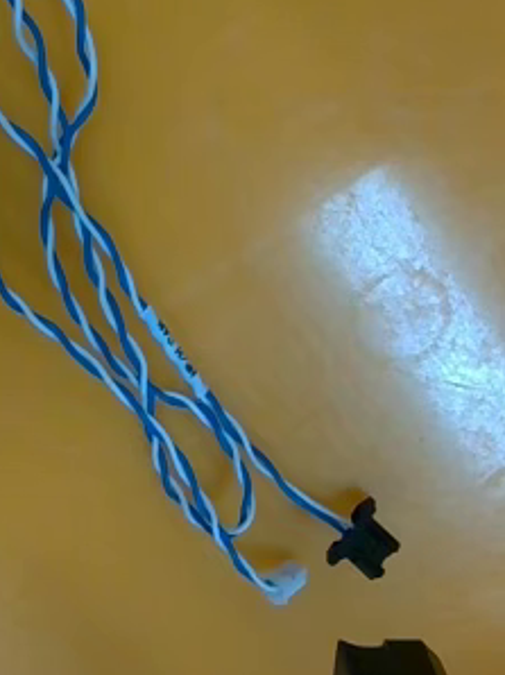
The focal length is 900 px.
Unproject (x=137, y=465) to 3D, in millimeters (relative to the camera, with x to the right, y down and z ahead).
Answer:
(-22, 24, 170)

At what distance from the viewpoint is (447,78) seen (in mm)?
152

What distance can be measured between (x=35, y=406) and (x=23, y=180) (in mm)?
42

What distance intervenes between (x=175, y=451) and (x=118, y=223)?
0.143ft

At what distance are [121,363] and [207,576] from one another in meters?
0.050

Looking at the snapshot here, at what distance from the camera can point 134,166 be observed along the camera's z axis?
0.148 meters

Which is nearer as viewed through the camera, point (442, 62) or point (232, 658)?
point (442, 62)

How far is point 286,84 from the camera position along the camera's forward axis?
14.7cm

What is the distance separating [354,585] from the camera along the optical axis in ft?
0.627

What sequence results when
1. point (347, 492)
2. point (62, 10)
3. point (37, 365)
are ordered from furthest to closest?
point (347, 492) → point (37, 365) → point (62, 10)

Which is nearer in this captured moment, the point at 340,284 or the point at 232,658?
the point at 340,284

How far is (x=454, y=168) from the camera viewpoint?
0.522ft

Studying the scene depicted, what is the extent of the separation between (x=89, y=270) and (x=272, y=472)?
0.176 ft

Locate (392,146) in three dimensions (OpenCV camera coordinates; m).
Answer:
(0.024, -0.033, 0.155)

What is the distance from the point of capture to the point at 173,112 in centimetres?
14.5

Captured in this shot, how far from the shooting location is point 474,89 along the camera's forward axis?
0.154 metres

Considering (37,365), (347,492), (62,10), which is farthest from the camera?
(347,492)

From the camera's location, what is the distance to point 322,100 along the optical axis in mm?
150

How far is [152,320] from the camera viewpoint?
0.157 meters

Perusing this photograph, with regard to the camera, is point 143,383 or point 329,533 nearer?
point 143,383

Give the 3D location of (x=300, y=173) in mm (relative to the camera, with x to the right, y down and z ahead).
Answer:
(8, -28, 154)
